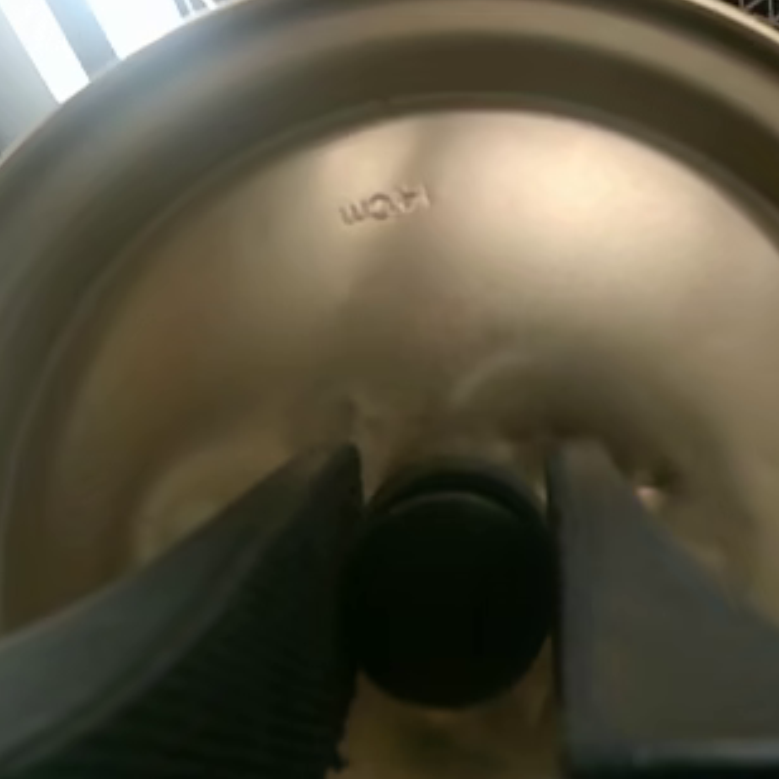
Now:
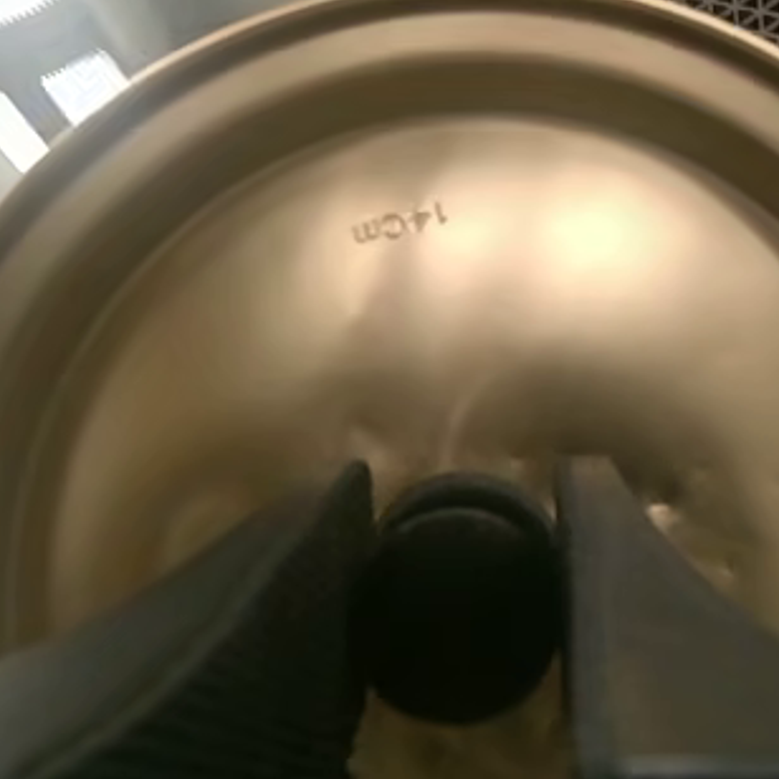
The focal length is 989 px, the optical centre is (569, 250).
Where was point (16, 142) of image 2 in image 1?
hidden
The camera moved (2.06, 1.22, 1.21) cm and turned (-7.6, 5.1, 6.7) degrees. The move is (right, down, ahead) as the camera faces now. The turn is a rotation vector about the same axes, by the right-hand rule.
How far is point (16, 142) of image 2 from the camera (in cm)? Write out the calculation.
Same point in image 1: hidden, so can't triangulate
Estimated depth: about 141.3 cm
